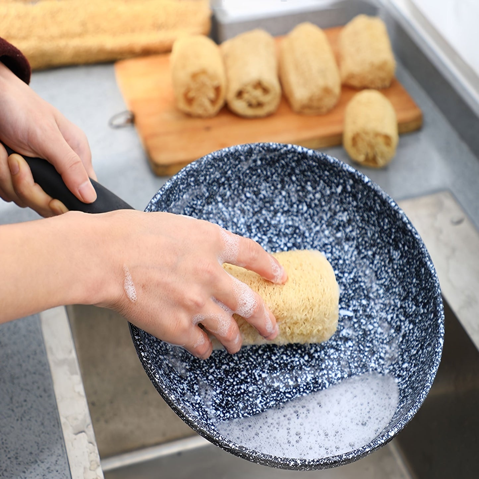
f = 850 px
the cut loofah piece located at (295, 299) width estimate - 7.5 cm
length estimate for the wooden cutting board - 31.7 cm
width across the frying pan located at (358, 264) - 25.0 cm
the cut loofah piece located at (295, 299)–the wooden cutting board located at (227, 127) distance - 29.6 cm
